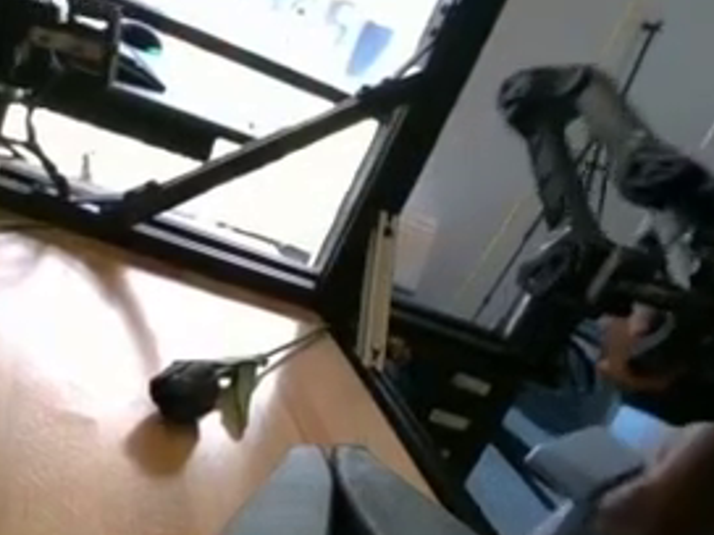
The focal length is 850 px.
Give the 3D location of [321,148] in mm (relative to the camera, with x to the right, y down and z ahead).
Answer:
(-41, -123, 901)

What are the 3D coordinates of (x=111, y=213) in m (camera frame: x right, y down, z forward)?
(-0.229, -0.050, 0.773)

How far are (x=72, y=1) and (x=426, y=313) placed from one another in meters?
0.547

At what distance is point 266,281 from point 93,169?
201 mm

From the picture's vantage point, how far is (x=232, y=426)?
1.823ft

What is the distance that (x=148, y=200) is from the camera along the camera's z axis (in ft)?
2.578

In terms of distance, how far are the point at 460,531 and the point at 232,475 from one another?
44.1 centimetres

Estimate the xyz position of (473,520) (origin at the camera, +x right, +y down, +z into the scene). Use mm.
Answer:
(78, 174, 586)

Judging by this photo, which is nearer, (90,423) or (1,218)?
(90,423)

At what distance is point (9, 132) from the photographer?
0.740 metres

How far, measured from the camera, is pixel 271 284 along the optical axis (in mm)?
847

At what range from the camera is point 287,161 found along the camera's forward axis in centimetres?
84.2

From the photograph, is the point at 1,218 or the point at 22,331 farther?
the point at 1,218

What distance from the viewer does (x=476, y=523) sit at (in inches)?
22.97

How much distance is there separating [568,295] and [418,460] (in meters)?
0.398

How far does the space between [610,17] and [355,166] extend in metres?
2.569

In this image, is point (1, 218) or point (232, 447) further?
point (1, 218)

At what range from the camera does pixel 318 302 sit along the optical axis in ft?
2.840

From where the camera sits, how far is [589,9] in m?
3.218

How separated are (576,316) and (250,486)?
1.921ft

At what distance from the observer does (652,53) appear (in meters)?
3.169
